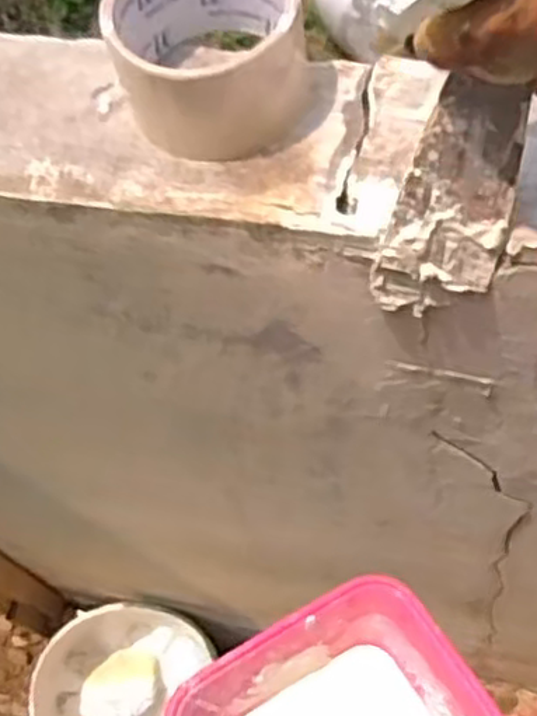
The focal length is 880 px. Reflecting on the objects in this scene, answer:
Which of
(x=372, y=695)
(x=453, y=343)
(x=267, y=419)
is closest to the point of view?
(x=372, y=695)

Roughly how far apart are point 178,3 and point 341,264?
0.486 ft

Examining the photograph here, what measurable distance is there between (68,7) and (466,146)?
1746 mm

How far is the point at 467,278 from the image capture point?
1.276ft

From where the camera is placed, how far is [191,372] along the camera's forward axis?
526 millimetres

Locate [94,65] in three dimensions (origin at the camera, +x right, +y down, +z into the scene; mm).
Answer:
(-84, -142, 455)

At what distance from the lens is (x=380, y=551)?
0.73m

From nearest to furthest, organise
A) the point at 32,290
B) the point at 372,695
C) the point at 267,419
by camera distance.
the point at 372,695, the point at 32,290, the point at 267,419

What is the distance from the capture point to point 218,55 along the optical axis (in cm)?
45.0

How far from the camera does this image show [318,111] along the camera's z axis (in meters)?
0.43

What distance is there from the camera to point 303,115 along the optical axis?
0.43m

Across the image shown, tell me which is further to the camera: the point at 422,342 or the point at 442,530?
the point at 442,530

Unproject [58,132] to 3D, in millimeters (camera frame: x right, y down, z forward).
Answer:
(-99, -106, 439)

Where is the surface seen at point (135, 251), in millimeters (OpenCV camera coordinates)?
(-63, -50, 434)

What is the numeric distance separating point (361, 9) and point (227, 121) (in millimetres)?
1319

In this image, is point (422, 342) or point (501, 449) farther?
point (501, 449)

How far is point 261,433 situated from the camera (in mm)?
581

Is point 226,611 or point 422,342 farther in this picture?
point 226,611

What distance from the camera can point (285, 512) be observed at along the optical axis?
2.330 feet

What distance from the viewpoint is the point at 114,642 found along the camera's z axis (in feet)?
4.04

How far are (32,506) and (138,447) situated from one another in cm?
28.1

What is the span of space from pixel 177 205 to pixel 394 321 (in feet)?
0.38

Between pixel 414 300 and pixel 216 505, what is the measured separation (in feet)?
1.22
